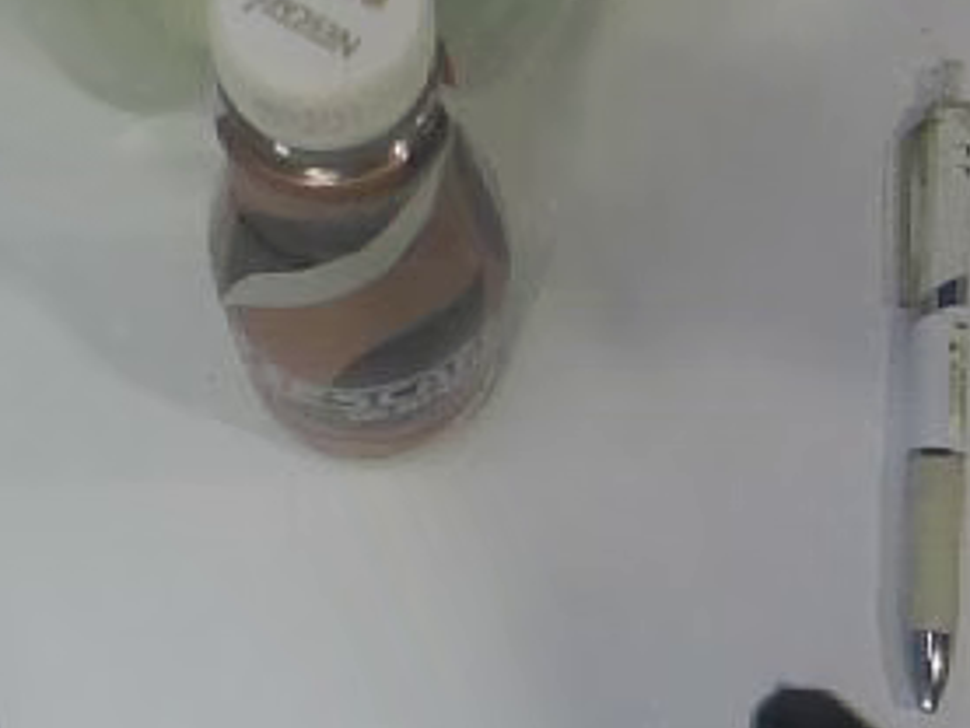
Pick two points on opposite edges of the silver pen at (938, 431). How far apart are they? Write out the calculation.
True size: about 13.7 cm
Opposite edges: (938, 103), (938, 708)
Size in pixels = 708 - 103 = 605 px
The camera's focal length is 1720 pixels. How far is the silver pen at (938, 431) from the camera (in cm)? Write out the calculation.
Distance = focal length * true size / size in pixels = 1720 * 13.7 / 605 = 38.9 cm
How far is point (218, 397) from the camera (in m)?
0.394
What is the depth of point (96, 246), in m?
0.407
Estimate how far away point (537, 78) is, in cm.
41.4
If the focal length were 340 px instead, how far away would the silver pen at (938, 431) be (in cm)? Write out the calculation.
Distance = focal length * true size / size in pixels = 340 * 13.7 / 605 = 7.7 cm
